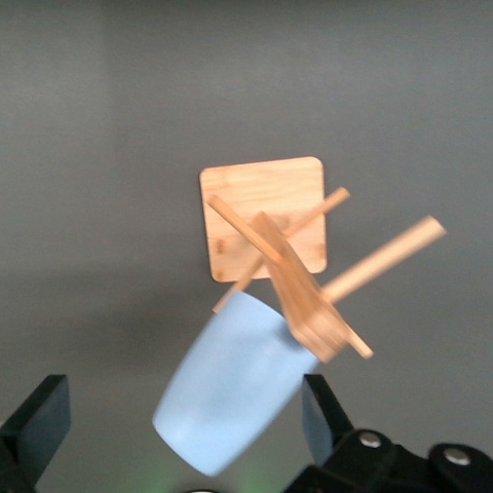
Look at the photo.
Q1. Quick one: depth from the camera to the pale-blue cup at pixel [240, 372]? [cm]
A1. 25.0 cm.

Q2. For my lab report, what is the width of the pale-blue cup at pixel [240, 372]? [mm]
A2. 70 mm.

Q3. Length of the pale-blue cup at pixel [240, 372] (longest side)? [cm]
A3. 10.9 cm.

